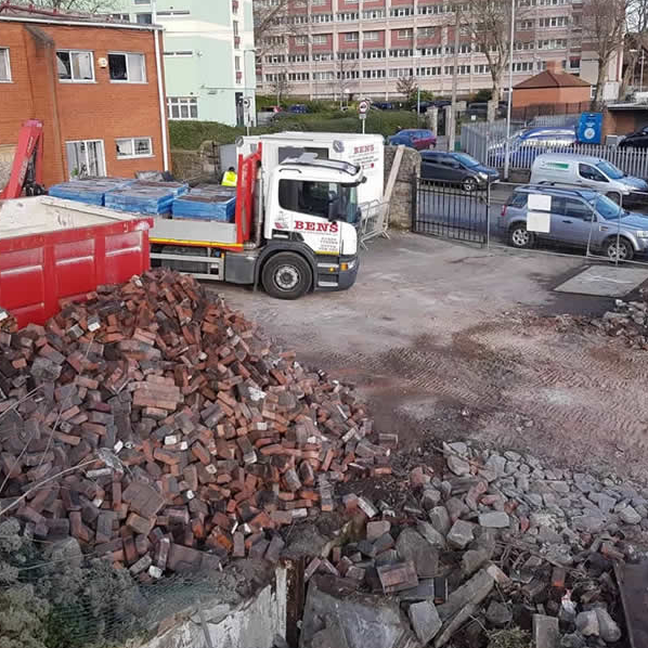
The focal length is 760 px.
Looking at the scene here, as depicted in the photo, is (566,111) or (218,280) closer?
(218,280)

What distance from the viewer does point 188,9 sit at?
52316 millimetres

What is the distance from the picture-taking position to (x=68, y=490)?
6.31 metres

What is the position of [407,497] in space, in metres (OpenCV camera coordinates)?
(0.87, 1.79, 7.87)

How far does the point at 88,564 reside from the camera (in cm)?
570

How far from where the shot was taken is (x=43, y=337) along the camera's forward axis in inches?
314

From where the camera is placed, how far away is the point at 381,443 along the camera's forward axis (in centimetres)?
913

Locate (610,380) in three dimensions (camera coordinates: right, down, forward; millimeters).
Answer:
(4270, 847, 11313)

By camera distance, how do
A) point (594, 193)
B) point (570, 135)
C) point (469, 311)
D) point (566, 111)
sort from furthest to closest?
point (566, 111)
point (570, 135)
point (594, 193)
point (469, 311)

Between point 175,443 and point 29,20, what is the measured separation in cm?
2298

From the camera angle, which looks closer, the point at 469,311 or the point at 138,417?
the point at 138,417

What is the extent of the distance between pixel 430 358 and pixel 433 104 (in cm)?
6017

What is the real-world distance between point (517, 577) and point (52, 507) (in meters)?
3.97

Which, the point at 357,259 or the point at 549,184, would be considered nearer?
the point at 357,259

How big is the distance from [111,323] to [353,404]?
126 inches

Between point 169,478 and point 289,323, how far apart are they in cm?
701

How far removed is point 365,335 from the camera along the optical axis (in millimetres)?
13220

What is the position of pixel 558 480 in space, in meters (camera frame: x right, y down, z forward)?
(2.59, 1.73, 8.41)

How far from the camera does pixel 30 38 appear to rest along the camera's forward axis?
25630 millimetres

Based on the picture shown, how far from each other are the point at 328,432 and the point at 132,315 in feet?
8.81

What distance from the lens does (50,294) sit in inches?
372

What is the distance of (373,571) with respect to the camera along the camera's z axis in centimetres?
662

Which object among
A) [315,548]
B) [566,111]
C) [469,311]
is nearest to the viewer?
[315,548]
